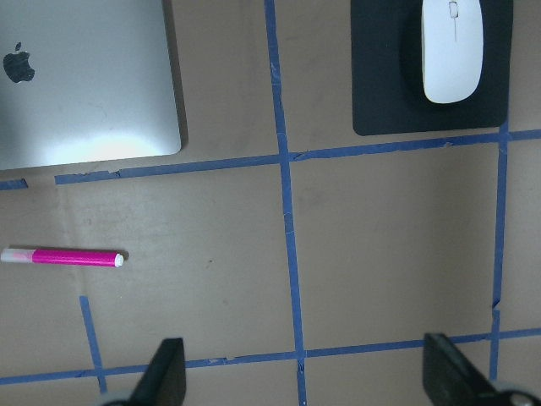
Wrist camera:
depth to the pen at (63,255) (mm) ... 436
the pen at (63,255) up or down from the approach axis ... down
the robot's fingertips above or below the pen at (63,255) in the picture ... below
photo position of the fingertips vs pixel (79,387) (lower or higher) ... higher
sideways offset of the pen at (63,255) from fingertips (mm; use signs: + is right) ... -244
